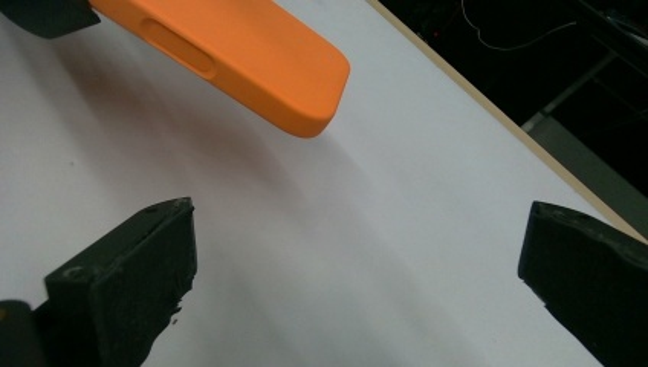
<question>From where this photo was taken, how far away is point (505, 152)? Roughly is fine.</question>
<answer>323 mm.</answer>
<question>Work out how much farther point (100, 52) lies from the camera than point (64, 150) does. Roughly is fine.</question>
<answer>42 mm.</answer>
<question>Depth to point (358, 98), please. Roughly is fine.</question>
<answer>272 mm.</answer>
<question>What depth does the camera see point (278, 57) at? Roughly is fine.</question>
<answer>125 mm.</answer>
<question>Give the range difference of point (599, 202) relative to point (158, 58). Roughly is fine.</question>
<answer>185 mm.</answer>
